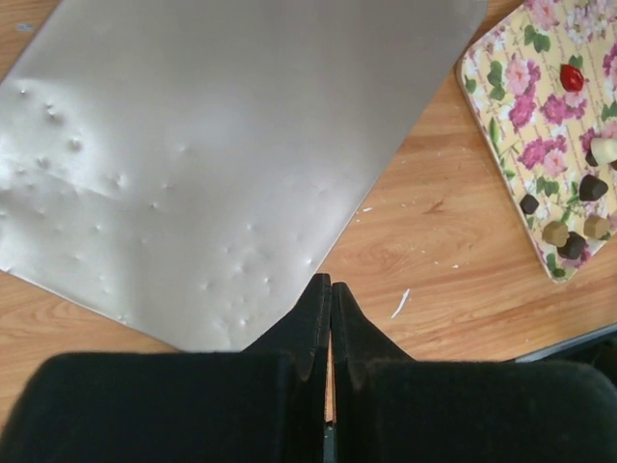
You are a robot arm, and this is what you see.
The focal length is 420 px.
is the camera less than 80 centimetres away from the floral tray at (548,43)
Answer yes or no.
yes

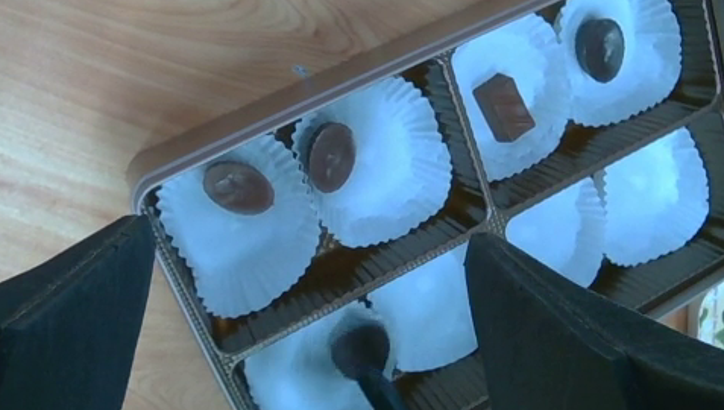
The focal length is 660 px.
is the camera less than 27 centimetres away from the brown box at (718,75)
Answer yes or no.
no

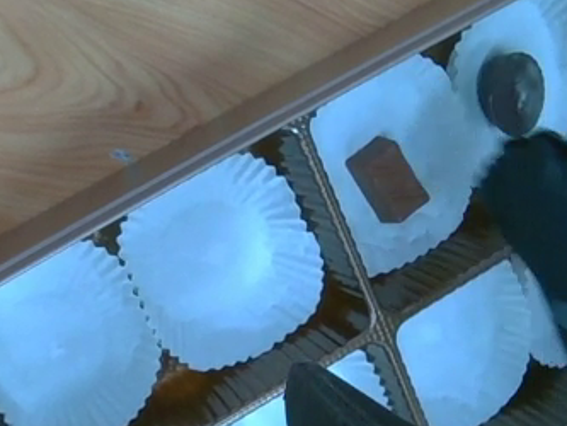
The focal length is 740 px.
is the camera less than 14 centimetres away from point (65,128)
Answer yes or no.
no

